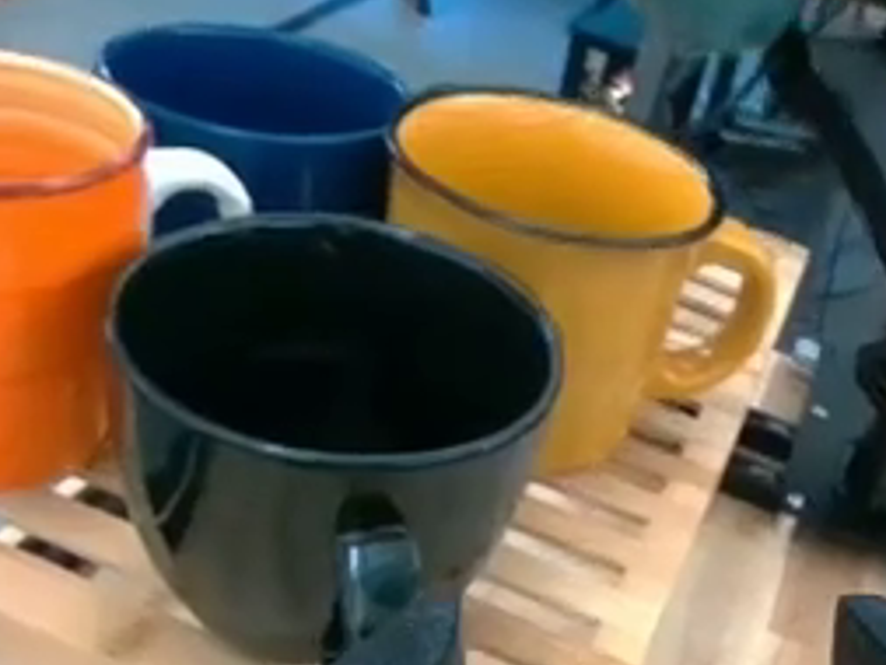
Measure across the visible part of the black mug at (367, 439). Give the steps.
Real size ≈ 9.3 cm
Opposite edges: (120, 439), (534, 439)
Apparent size = 534 - 120 = 414 px
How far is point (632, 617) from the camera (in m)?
0.351
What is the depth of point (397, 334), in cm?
31.6
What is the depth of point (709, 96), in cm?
308.1
